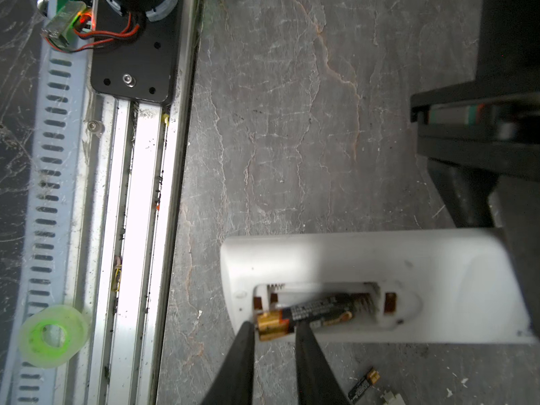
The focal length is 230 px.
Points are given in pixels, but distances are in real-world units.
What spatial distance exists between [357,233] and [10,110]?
314 millimetres

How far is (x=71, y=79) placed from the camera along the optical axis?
0.219 m

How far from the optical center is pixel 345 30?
248mm

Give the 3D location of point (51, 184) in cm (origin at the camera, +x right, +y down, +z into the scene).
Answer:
(-20.7, -1.6, 22.1)

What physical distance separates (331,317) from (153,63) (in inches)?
9.92

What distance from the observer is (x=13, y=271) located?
0.220 metres

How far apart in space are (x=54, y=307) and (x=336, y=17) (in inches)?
15.71

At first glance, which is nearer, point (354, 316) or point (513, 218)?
point (513, 218)

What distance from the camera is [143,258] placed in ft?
0.771

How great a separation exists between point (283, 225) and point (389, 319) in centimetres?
15.9

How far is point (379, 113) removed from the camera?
255 millimetres

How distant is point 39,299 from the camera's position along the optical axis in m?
0.224

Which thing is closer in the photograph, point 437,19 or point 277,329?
point 277,329

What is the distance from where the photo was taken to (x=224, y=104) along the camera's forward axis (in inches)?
9.37

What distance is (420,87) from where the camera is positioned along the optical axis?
0.259 metres

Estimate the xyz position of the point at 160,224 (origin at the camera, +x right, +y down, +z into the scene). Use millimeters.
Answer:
(-112, 22, 236)

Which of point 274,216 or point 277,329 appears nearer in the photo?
point 277,329
